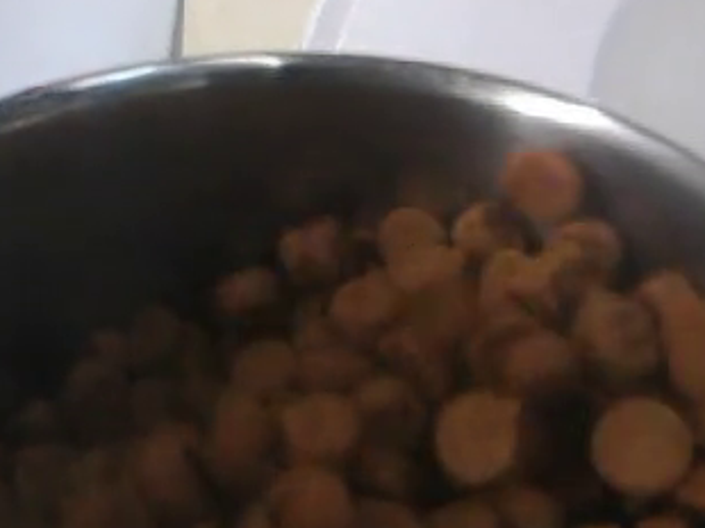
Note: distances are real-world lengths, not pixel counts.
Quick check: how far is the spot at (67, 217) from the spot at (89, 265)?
0.7 centimetres.
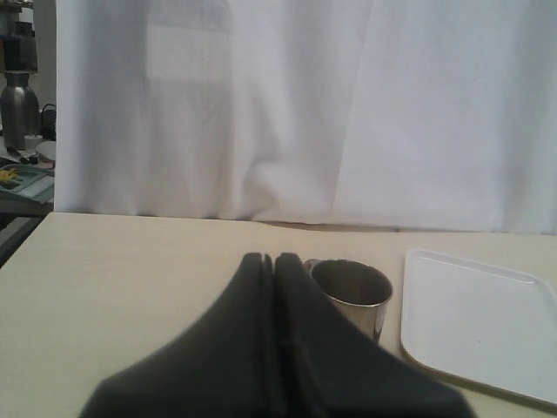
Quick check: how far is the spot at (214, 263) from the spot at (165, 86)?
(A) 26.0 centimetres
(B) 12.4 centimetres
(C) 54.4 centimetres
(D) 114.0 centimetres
A
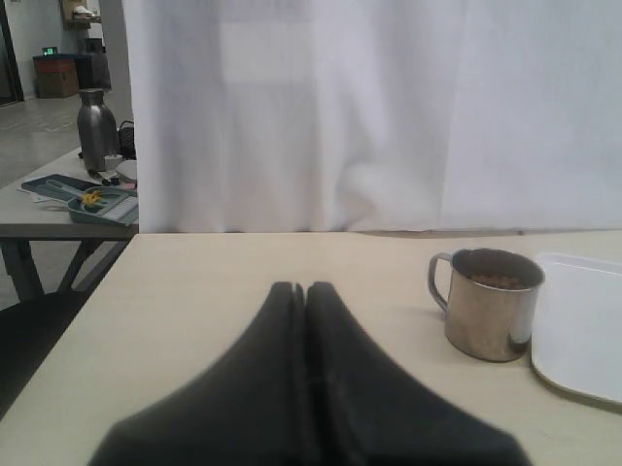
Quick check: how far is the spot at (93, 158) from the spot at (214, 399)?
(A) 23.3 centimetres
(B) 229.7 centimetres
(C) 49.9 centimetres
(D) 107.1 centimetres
D
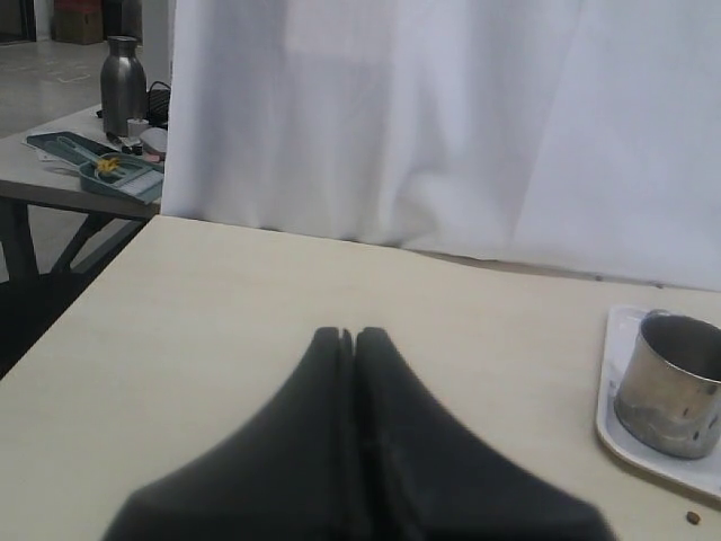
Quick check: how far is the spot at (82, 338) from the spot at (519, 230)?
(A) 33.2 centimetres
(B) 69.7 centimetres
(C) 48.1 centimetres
C
